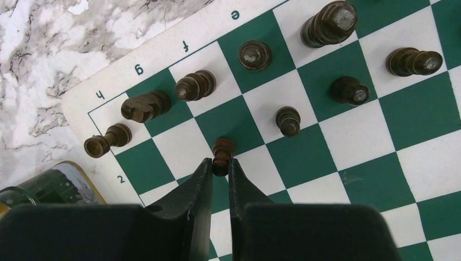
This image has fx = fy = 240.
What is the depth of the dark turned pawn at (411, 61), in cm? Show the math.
Real span ≈ 2.7 cm
Opposite edges: (386, 61), (442, 61)
Apparent span = 442 - 386 = 56 px
Depth = focal length * real span / apparent span = 240 * 2.7 / 56 = 11.6 cm
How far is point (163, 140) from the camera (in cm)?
17.2
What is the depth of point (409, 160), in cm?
14.8
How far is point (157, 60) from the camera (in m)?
0.155
